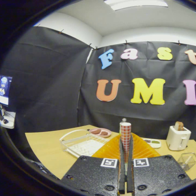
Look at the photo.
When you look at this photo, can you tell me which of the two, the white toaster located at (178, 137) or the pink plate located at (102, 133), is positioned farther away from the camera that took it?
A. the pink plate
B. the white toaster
A
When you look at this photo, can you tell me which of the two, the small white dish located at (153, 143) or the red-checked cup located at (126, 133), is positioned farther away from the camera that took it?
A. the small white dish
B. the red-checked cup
A
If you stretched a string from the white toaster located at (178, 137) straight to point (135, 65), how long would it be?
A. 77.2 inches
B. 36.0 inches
B
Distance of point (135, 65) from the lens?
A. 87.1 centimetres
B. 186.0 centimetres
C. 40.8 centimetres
A
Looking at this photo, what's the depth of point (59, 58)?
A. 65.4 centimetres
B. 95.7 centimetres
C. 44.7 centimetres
B
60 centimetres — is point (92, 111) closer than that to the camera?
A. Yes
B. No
B
